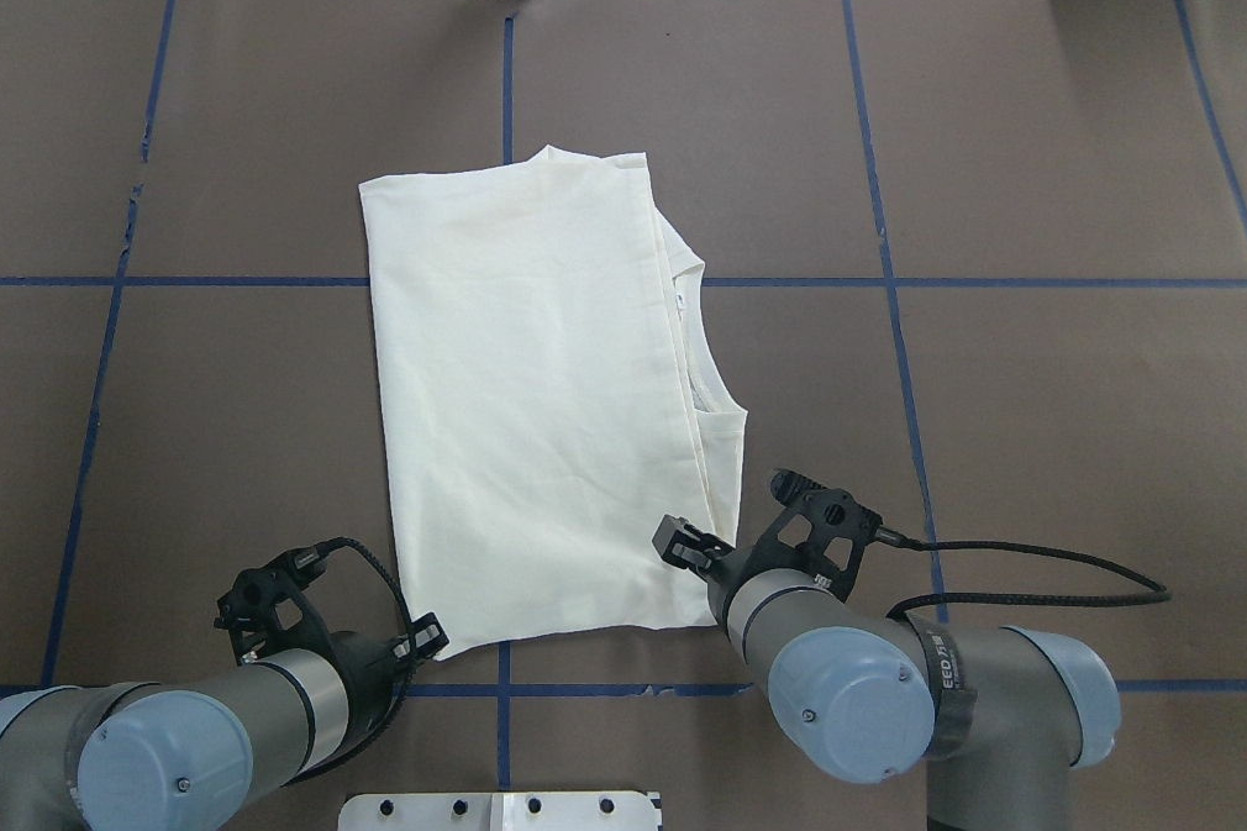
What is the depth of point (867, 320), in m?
0.888
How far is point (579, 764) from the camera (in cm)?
73.6
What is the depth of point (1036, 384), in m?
0.860
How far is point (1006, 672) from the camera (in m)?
0.485
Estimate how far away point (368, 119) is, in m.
0.974
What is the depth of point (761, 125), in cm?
97.4
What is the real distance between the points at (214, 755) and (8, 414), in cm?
54.6
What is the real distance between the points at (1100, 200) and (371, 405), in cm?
81.2
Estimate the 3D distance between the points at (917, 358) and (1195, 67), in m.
0.540
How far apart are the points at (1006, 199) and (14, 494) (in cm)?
105.8
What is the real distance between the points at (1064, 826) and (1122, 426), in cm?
52.3
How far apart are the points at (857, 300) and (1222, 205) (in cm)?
43.1
